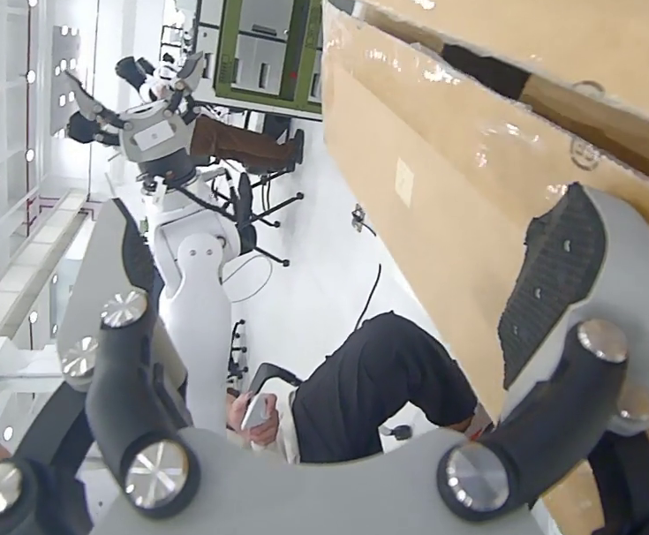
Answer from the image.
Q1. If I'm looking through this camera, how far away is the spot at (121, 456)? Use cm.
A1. 6.8 cm.

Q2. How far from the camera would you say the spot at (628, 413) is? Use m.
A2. 0.074 m.

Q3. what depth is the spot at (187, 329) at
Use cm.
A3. About 51.5 cm.

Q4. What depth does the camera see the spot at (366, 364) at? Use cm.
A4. I'd say 87.8 cm.

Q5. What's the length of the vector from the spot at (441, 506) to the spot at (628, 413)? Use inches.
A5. approx 1.5 in

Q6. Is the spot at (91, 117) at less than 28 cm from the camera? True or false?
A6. false

